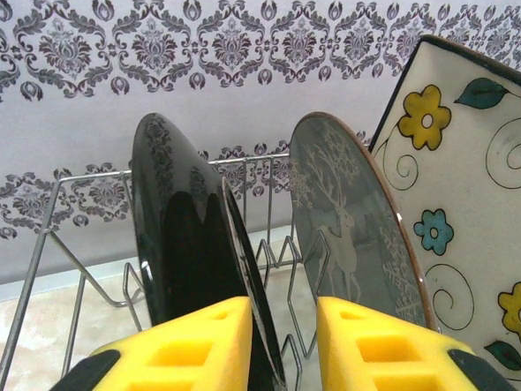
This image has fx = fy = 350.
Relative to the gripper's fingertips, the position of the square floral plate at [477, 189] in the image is higher.
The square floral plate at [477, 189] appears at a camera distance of 9.1 inches.
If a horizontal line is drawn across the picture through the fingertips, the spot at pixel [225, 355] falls below it.
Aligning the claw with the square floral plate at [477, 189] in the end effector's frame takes 5.2 inches to the right and 1.3 inches down.
